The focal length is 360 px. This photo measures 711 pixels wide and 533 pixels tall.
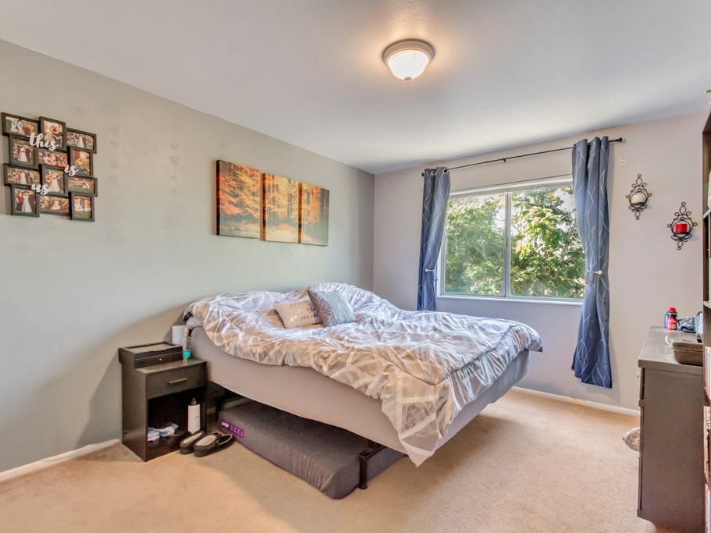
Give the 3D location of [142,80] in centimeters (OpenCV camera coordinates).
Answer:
(-145, -126, 246)

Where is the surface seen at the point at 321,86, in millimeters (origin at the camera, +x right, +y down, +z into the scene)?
(-239, -1245, 2514)

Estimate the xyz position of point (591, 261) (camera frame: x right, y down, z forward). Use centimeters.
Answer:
(213, -5, 332)

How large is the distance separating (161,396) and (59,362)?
633mm

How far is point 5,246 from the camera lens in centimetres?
203

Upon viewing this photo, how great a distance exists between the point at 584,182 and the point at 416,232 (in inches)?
71.1

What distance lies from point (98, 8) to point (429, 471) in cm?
302

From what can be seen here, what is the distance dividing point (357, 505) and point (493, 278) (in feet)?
9.49

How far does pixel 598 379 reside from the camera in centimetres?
325

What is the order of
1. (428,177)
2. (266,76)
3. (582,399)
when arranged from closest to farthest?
1. (266,76)
2. (582,399)
3. (428,177)

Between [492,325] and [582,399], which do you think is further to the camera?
[582,399]

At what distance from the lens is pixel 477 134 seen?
11.3 ft

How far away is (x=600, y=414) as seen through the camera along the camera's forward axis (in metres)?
3.14

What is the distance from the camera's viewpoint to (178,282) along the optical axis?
2797mm

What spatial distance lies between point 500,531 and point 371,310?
2116 mm

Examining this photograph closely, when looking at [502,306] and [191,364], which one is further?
[502,306]

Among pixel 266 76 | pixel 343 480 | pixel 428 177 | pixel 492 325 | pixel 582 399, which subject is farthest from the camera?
pixel 428 177

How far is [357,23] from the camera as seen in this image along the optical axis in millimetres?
1877

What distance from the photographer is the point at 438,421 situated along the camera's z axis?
5.38ft

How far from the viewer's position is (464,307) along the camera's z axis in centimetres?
414

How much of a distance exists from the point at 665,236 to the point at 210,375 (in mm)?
3781

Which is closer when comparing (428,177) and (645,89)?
(645,89)

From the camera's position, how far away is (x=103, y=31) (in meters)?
1.94
